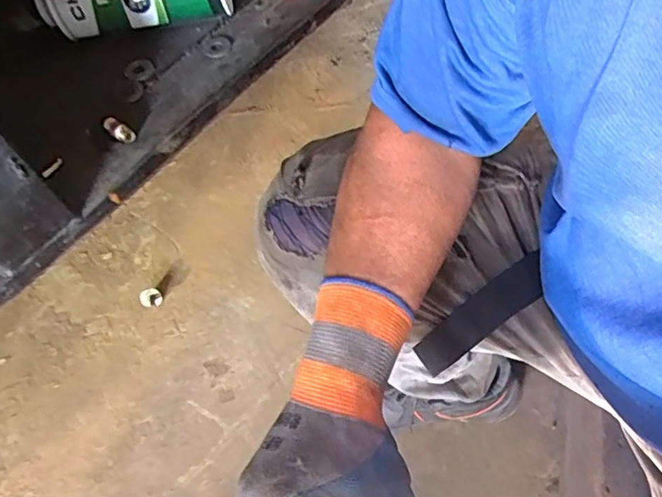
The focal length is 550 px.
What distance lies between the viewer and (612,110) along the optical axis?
22.9 cm

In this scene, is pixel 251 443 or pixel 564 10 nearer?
pixel 564 10

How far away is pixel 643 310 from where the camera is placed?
0.273 meters

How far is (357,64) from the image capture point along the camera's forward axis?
113.9 centimetres

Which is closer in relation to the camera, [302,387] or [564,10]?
[564,10]

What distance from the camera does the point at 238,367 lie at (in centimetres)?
82.4

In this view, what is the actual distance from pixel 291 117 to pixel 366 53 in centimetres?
21.1

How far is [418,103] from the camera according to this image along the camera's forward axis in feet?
1.087

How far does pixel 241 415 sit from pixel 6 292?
37.8 cm

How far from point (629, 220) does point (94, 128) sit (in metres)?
0.486

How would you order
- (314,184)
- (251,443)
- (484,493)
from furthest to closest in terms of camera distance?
1. (251,443)
2. (484,493)
3. (314,184)

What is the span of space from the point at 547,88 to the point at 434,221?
4.24 inches

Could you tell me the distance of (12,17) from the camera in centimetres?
62.8

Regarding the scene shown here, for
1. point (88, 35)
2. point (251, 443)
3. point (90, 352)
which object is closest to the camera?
point (88, 35)

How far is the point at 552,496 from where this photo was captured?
2.162 feet

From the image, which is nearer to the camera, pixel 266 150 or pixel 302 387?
pixel 302 387

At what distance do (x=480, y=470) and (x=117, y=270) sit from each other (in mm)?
644

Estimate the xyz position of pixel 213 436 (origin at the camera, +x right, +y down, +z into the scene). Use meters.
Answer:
(-0.160, 0.261, 0.778)

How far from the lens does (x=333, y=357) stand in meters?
0.327

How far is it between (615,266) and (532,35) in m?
0.137

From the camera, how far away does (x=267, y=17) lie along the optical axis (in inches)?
24.30

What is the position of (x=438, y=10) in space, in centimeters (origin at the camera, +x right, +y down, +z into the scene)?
(5.5, -11.8, 28.6)

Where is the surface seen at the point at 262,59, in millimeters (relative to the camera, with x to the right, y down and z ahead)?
(-65, -187, 597)
